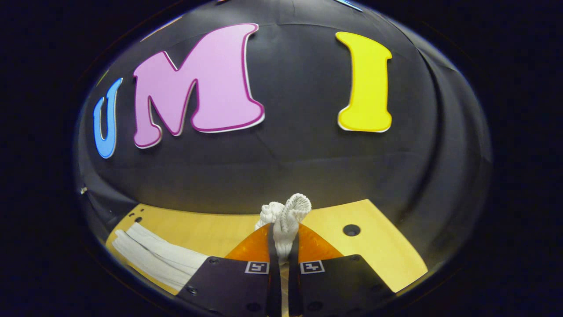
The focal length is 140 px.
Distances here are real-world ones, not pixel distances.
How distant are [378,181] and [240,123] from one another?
494 millimetres

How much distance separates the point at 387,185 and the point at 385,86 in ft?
1.343

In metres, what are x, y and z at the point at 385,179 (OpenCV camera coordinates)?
(0.392, 0.074, 0.425)

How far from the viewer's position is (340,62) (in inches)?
8.44

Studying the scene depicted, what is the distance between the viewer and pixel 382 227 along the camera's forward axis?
324mm

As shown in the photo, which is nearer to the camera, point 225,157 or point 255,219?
point 225,157

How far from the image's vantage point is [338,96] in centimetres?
26.2

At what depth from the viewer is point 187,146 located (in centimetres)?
28.4

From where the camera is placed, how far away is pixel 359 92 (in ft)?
0.839

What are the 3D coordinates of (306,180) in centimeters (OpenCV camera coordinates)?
(6.8, 5.8, 38.2)

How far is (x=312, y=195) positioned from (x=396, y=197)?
0.403m

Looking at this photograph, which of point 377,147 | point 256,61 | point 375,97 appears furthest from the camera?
point 377,147

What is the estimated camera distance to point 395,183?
0.426 meters

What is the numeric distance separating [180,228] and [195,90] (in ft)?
1.562

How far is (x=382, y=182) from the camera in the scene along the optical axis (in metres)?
0.431

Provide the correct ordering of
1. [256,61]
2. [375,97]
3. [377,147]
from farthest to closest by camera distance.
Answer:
1. [377,147]
2. [375,97]
3. [256,61]

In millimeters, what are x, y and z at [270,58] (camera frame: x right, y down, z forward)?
(-22, -229, 204)

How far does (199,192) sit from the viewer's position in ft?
1.192

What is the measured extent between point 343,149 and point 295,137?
134 millimetres

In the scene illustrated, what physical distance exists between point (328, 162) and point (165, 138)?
1.413 feet

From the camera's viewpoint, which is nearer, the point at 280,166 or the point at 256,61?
the point at 256,61

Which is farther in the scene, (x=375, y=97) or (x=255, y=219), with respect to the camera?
(x=255, y=219)

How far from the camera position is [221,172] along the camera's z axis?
0.336 meters
